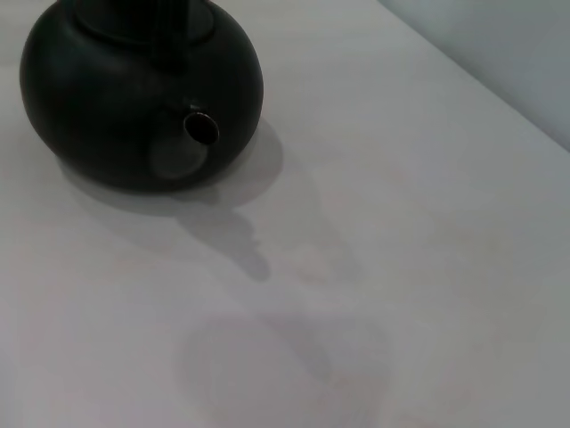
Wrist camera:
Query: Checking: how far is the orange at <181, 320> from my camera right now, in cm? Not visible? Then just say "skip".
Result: skip
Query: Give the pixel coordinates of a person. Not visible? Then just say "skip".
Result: skip
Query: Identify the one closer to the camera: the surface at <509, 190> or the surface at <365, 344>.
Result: the surface at <365, 344>
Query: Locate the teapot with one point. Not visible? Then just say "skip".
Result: <137, 90>
